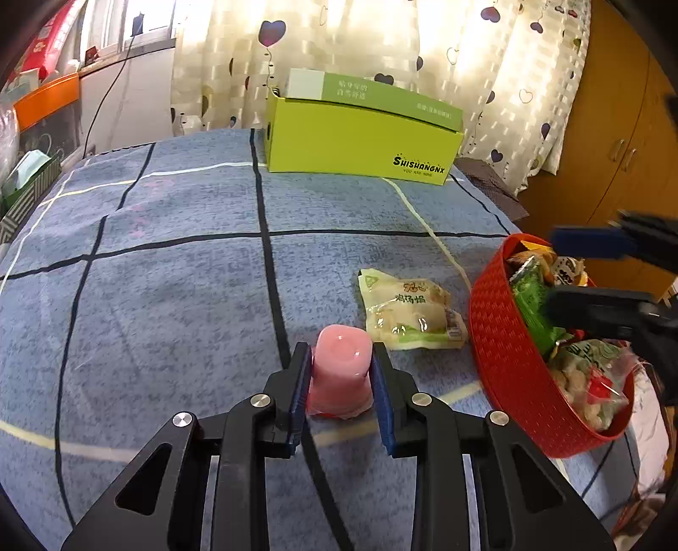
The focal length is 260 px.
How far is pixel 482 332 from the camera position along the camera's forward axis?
162 mm

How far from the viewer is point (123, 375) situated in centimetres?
10.8

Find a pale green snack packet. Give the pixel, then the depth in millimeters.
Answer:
(407, 310), 161 millimeters

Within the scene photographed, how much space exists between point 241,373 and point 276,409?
0.218ft

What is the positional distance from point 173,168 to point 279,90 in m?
0.165

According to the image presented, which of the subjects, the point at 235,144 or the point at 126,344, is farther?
the point at 235,144

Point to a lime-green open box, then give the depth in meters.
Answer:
(360, 140), 0.285 meters

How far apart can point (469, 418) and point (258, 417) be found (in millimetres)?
69

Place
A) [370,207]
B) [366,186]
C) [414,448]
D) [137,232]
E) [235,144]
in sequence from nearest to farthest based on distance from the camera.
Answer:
[414,448], [137,232], [370,207], [366,186], [235,144]

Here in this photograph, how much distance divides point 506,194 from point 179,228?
2.389ft

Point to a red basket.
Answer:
(492, 339)

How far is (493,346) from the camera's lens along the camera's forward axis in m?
0.147

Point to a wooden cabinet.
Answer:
(615, 148)

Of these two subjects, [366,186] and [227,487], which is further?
[366,186]

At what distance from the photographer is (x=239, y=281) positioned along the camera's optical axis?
0.562ft

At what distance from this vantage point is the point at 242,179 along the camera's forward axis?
262 mm

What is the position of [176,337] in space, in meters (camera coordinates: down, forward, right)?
(0.032, 0.134, -0.098)

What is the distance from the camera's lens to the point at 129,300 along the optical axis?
0.457 ft

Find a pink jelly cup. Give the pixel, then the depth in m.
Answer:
(339,373), 0.104 m

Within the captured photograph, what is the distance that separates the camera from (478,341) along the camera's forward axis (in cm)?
16.4

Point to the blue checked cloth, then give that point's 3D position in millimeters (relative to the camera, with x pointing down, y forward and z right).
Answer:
(170, 297), at (9, 150, -113)

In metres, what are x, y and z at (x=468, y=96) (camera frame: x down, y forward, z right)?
(-0.558, 0.547, 0.392)

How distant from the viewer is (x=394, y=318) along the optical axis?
0.156m
